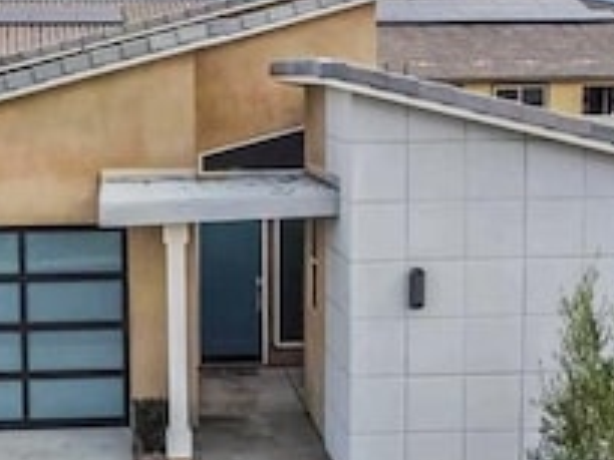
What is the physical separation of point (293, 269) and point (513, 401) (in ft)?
16.1

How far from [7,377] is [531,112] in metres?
5.95

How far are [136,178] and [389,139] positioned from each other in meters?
3.17

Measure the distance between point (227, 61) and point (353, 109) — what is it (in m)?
3.86

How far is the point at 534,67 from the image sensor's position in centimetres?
4060

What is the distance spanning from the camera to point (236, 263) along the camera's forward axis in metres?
17.0

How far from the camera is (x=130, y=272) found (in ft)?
47.5

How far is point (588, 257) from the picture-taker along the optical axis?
41.0ft

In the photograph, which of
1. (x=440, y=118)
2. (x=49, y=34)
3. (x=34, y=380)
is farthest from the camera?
(x=49, y=34)

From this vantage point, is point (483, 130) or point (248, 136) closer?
point (483, 130)

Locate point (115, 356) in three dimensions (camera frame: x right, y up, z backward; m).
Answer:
(-1.95, -1.29, -14.75)

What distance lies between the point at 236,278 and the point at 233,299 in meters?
0.25

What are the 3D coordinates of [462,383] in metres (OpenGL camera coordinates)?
(1.30, -1.30, -12.45)

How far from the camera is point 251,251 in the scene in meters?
17.0

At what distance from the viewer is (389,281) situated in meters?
12.3

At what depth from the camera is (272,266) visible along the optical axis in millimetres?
16921

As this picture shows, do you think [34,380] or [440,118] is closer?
[440,118]

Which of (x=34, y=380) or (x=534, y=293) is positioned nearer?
(x=534, y=293)

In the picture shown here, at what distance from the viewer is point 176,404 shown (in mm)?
13243

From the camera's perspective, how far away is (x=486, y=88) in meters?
39.9

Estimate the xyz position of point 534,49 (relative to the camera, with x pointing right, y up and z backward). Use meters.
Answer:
(6.30, 5.03, -41.84)

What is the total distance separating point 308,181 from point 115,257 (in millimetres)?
2206

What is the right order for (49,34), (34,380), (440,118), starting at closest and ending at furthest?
1. (440,118)
2. (34,380)
3. (49,34)
